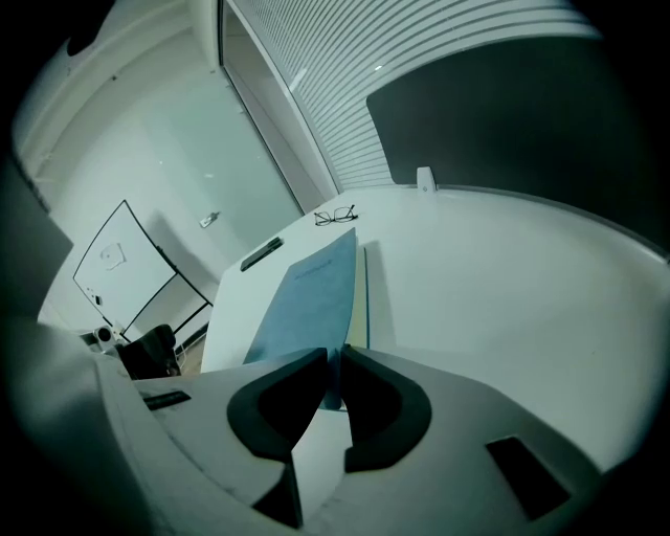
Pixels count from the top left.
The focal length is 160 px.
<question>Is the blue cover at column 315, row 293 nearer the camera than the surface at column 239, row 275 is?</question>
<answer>Yes.</answer>
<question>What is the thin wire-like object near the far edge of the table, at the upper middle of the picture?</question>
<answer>A pair of glasses</answer>
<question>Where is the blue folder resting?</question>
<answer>The blue folder is on the white table.</answer>
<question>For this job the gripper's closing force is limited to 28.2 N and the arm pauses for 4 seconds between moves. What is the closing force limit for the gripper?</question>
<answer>28.2 N</answer>
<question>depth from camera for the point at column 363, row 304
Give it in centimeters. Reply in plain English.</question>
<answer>The distance between the camera and the point at column 363, row 304 comes out to 16.4 centimeters.</answer>
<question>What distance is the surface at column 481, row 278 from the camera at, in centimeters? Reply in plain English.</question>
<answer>Looking through the camera, the surface at column 481, row 278 is about 12.1 centimeters away.</answer>
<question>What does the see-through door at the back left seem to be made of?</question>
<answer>Glass</answer>
